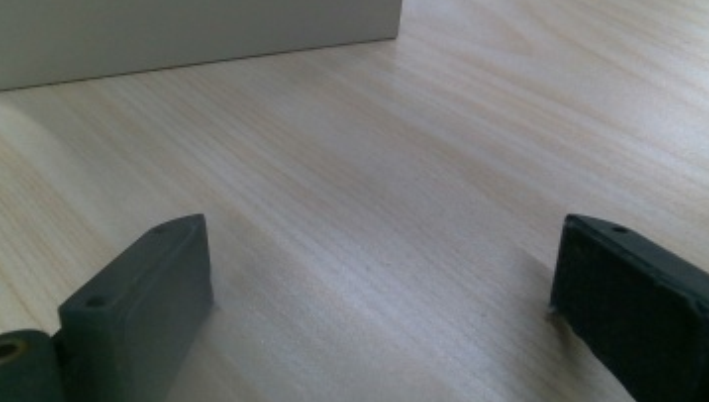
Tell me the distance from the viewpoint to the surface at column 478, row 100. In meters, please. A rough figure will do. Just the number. 0.14
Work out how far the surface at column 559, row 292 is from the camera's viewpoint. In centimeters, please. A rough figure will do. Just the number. 10
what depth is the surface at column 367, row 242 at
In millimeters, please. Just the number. 116
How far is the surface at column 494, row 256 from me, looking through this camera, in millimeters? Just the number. 115
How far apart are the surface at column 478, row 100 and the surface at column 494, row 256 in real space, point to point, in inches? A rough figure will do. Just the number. 2
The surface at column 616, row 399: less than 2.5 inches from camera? No.
